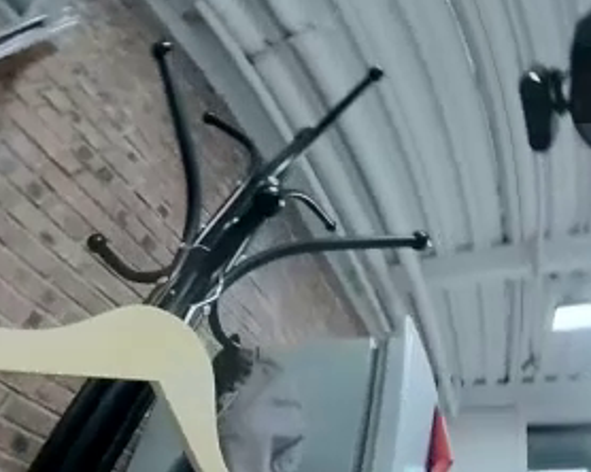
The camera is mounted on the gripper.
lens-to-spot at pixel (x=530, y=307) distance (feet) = 7.1
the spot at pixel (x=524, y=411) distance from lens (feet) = 8.5
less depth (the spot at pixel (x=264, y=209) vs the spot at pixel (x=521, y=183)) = spot at pixel (x=264, y=209)
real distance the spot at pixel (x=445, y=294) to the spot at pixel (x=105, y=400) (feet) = 8.1
